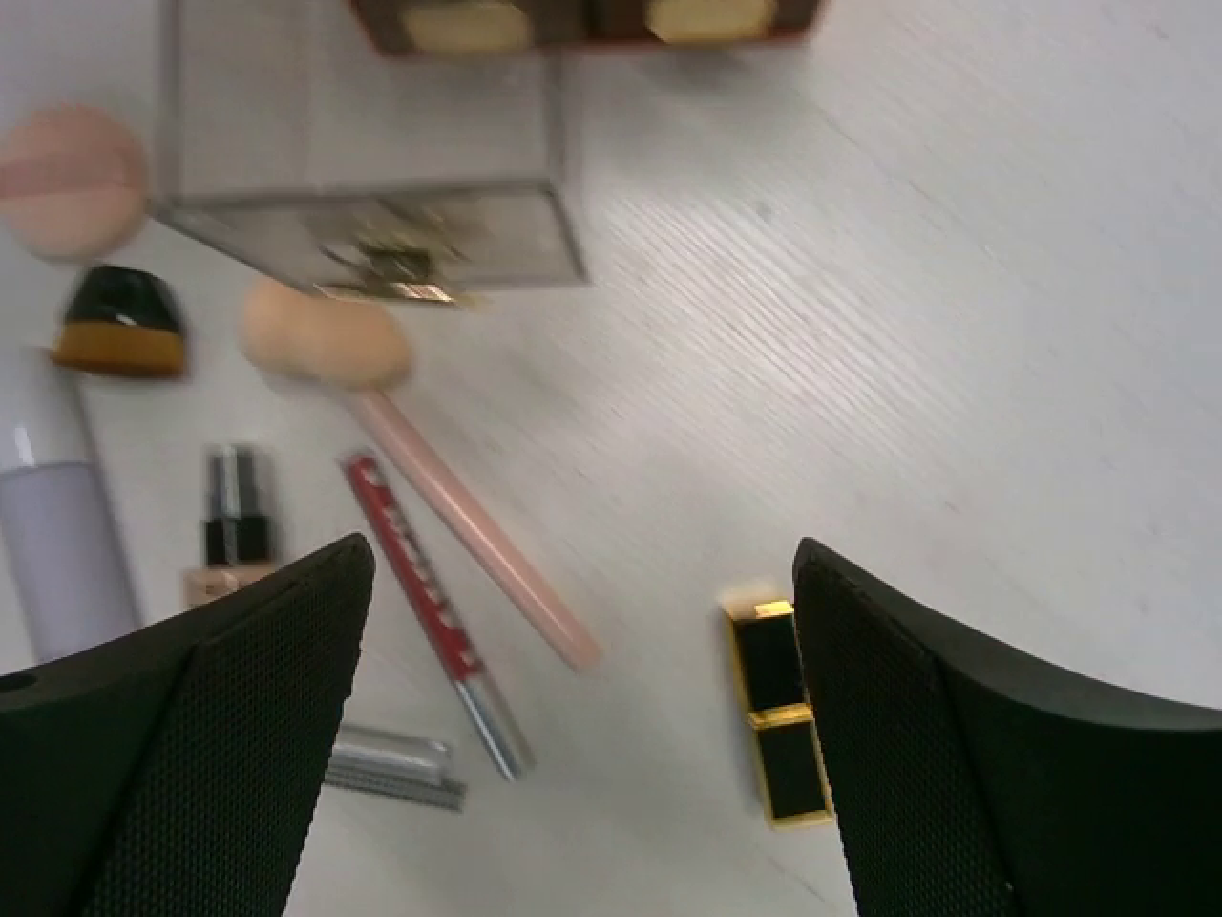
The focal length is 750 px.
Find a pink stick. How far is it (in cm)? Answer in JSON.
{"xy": [384, 421], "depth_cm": 27.9}
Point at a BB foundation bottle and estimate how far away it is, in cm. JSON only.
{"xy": [239, 543], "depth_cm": 25.8}
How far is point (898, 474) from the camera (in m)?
0.28
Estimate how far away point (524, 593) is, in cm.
27.6
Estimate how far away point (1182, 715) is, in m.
0.07
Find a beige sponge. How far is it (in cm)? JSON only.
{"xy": [337, 342], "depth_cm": 25.6}
